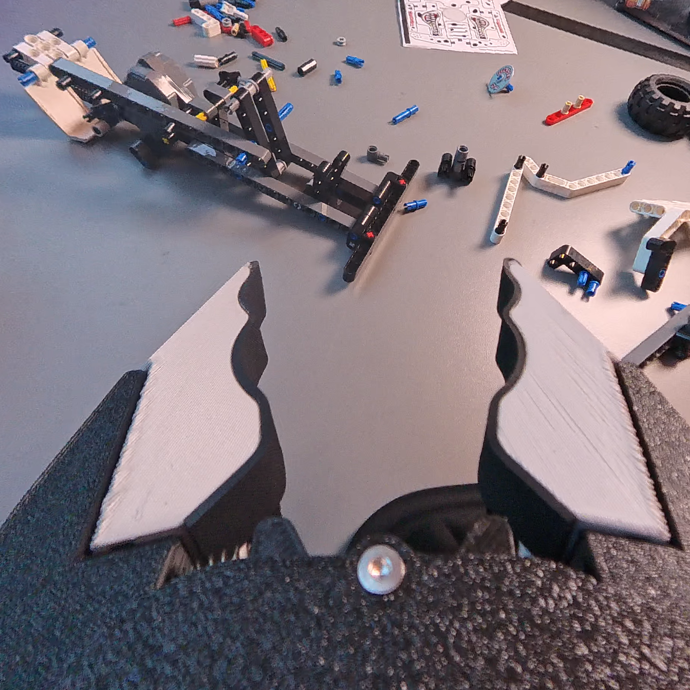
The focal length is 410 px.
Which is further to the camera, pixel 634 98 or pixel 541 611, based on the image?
pixel 634 98

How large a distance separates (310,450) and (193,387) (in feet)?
0.36

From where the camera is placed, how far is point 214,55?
0.32 metres

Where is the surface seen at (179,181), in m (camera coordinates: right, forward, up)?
(-0.102, 0.262, 0.104)

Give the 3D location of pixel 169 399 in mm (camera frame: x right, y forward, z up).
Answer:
(-33, 86, -10)

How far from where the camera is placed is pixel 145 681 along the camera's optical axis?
0.160 ft

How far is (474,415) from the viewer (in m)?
0.20

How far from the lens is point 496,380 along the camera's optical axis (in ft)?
0.67

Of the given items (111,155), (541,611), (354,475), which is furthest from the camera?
(111,155)

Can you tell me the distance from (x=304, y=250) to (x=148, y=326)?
0.294ft

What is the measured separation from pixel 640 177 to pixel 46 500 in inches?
14.21

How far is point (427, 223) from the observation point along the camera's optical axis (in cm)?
25.0

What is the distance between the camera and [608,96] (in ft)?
1.03

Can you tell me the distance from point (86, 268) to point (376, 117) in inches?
8.50

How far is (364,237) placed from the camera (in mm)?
225

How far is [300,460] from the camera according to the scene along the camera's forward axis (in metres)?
0.19

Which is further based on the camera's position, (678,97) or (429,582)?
(678,97)

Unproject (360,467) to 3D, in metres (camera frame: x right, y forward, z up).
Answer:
(0.009, 0.188, -0.053)

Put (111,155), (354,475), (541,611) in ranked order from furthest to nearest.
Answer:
(111,155) → (354,475) → (541,611)

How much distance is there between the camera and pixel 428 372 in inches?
8.13

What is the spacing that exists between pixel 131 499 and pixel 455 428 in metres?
0.15

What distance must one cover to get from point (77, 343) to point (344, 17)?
0.36 m
